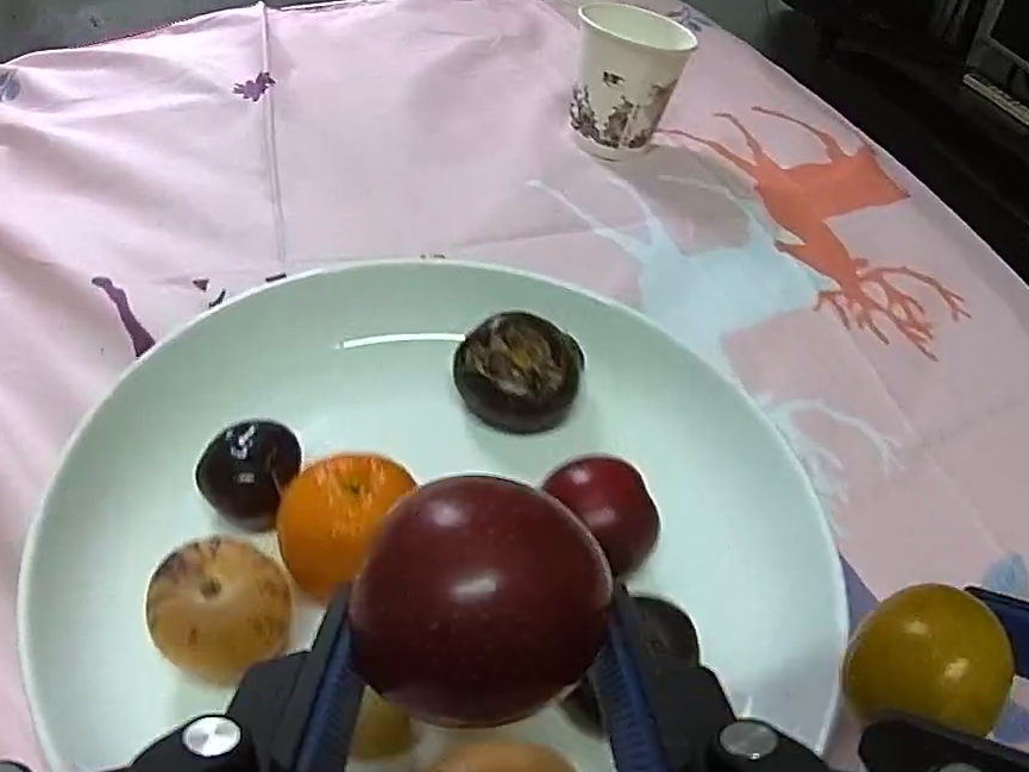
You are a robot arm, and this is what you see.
Operator: Which is the closer of the two, the dark red plum or the paper cup?
Robot: the dark red plum
Operator: To pick up the dark red plum, how wide is it across?
Robot: 0.037 meters
Operator: Give me the depth of the white plate.
Robot: 0.257 meters
Operator: How far is it from the dark red plum seen at [481, 600] over to the paper cup seen at [627, 82]?
Robot: 0.364 meters
